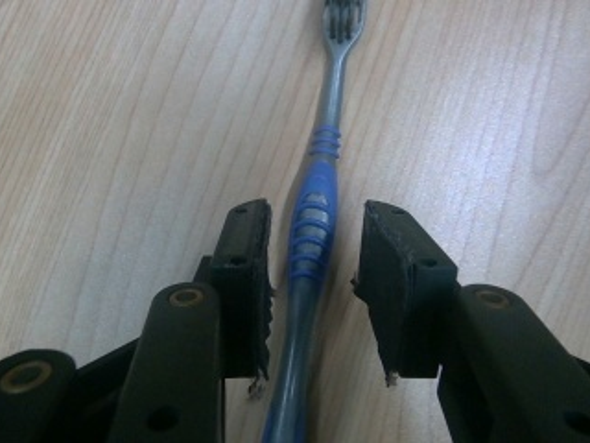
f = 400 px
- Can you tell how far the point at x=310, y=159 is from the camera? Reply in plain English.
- The camera is 0.123 m from the point at x=310, y=159.
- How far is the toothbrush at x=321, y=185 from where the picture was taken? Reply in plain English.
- The depth is 0.115 m.
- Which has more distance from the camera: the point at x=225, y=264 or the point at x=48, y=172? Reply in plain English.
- The point at x=48, y=172 is farther.
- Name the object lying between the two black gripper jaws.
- A toothbrush
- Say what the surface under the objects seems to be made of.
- It seems to be made of wood or a wood-look laminate.
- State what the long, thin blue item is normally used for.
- Cleaning teeth
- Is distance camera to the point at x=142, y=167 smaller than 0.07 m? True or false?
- false
